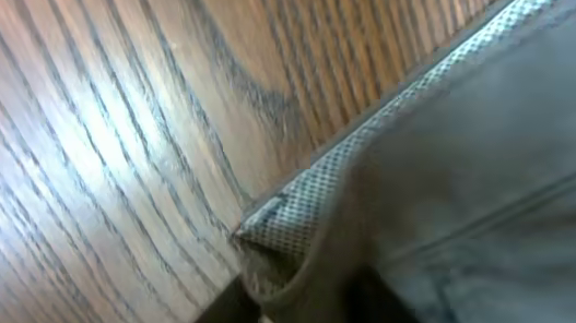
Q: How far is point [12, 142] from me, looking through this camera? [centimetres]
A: 9.6 cm.
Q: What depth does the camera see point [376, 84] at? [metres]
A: 0.083 m.
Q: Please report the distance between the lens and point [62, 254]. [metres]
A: 0.105 m.
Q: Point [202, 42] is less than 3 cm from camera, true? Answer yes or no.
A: No.
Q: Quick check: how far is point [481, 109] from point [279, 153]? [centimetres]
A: 5.0 cm.
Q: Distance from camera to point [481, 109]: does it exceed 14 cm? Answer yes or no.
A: No.
